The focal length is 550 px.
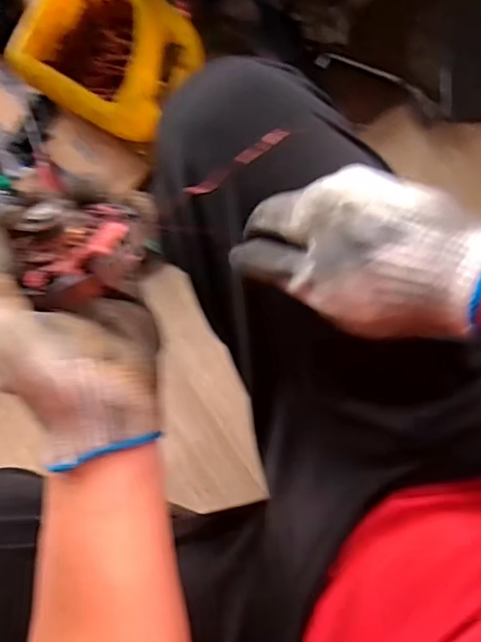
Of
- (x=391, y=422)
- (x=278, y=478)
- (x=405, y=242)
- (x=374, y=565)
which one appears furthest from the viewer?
(x=278, y=478)

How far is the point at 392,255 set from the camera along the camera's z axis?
0.252 m

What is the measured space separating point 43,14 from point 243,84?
1.637 ft

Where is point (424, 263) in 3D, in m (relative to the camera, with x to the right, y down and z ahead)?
(0.082, -0.026, 0.248)

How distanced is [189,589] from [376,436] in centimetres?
17.1

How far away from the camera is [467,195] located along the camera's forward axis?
2.486ft

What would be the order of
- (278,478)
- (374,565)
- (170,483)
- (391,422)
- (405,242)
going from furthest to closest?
1. (170,483)
2. (278,478)
3. (391,422)
4. (374,565)
5. (405,242)

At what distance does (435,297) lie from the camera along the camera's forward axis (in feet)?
0.817

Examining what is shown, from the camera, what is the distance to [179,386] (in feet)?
2.521

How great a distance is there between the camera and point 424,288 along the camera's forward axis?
0.819 ft

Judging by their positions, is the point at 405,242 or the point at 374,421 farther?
the point at 374,421

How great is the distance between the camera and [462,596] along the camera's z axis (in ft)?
1.035

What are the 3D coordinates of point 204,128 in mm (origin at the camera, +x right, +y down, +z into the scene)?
(-26, -138, 399)

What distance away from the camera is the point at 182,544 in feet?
1.396

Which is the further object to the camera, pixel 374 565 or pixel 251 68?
pixel 251 68

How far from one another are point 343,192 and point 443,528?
224 mm

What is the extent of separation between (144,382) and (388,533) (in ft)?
0.632

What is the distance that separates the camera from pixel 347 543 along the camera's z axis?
373mm

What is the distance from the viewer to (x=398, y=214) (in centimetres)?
25.9

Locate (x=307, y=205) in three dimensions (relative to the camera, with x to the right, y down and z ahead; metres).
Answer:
(0.033, -0.057, 0.273)

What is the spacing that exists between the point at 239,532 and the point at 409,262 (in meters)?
0.288

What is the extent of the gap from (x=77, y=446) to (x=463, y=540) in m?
0.238

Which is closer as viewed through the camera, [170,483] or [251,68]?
[251,68]
